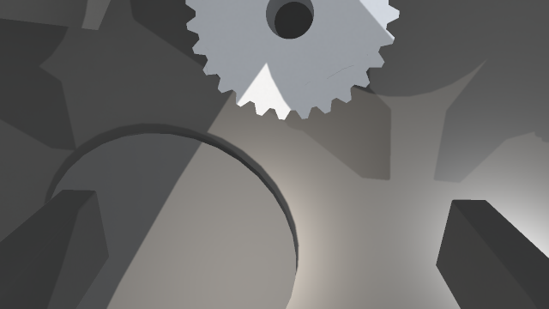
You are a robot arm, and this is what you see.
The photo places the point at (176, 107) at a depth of 12.6 cm.
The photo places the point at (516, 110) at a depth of 11.6 cm.
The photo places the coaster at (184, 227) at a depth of 13.2 cm.
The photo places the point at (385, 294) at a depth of 13.7 cm.
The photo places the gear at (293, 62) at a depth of 9.5 cm.
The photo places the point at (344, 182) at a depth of 12.7 cm.
